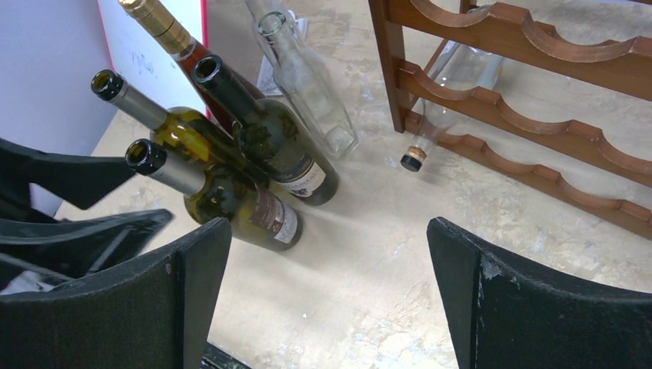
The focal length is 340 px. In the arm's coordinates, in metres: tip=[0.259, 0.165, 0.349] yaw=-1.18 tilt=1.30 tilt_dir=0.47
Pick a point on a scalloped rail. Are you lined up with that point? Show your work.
Scalloped rail: pixel (610, 64)
Spot straight below the gripper: (400, 292)
Error right in the picture: about 0.178 m
Error up in the picture: about 0.126 m
Picture right, in the arm's axes = (cos(yaw), sin(yaw)) = (cos(-1.18), sin(-1.18)) = (0.381, -0.925)
Picture up, in the arm's axes = (-sin(yaw), cos(yaw)) = (0.925, 0.381)
Move = error right * picture right + error up * picture up = 0.178 * (0.381, -0.925) + 0.126 * (0.925, 0.381) = (0.184, -0.117) m
Goal = tip + move = (0.259, 0.165) + (0.184, -0.117) = (0.443, 0.048) m
Length of the move = sqrt(0.184^2 + (-0.117)^2) = 0.218 m
Lined up (within 0.02 m)? 0.218 >= 0.02, so no
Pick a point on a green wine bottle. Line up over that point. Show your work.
Green wine bottle: pixel (184, 132)
Spot straight below the gripper: (400, 292)
Error right in the picture: about -0.210 m
Error up in the picture: about 0.160 m
Picture right, in the arm's axes = (cos(yaw), sin(yaw)) = (cos(-1.18), sin(-1.18)) = (0.381, -0.925)
Picture up, in the arm's axes = (-sin(yaw), cos(yaw)) = (0.925, 0.381)
Move = error right * picture right + error up * picture up = -0.210 * (0.381, -0.925) + 0.160 * (0.925, 0.381) = (0.068, 0.255) m
Goal = tip + move = (0.259, 0.165) + (0.068, 0.255) = (0.327, 0.420) m
Length of the move = sqrt(0.068^2 + 0.255^2) = 0.264 m
Lined up before the move (within 0.02 m)? 0.264 >= 0.02, so no
